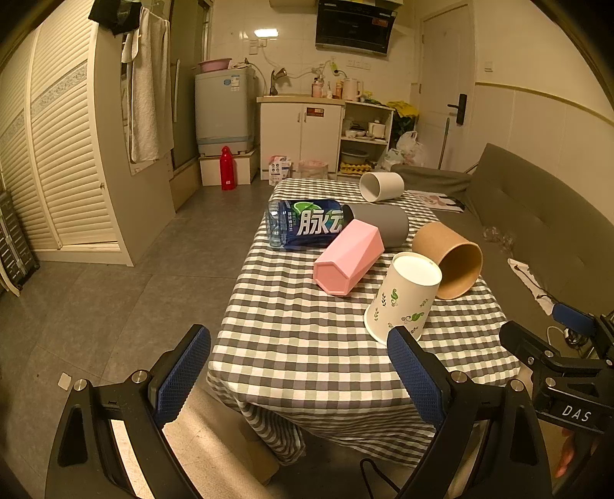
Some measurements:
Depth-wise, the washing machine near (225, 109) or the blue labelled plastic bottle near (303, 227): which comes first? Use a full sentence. The washing machine near (225, 109) and the blue labelled plastic bottle near (303, 227) differ in depth, and the closer of them is the blue labelled plastic bottle.
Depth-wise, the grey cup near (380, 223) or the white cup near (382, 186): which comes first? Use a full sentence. The grey cup near (380, 223) and the white cup near (382, 186) differ in depth, and the closer of them is the grey cup.
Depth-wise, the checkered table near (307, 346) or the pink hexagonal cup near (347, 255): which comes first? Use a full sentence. The checkered table near (307, 346) and the pink hexagonal cup near (347, 255) differ in depth, and the closer of them is the checkered table.
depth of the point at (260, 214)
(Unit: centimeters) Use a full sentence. Relative to the camera, the point at (260, 214) sits at a depth of 155.7 cm.
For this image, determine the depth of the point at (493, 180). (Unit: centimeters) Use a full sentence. The point at (493, 180) sits 88.8 cm from the camera.
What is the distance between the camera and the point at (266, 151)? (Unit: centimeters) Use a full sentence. The z-distance from the camera to the point at (266, 151) is 193.8 cm.
